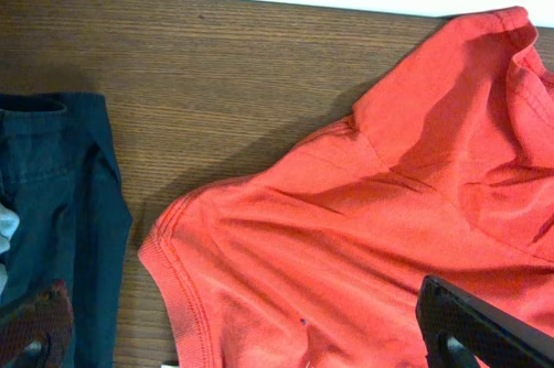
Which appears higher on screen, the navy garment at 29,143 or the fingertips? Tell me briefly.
The navy garment at 29,143 is higher in the picture.
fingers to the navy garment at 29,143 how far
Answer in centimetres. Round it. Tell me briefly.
The Euclidean distance from the gripper fingertips to the navy garment at 29,143 is 15 cm.
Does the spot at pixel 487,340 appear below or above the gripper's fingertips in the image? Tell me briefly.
The spot at pixel 487,340 appears below the gripper's fingertips in the image.
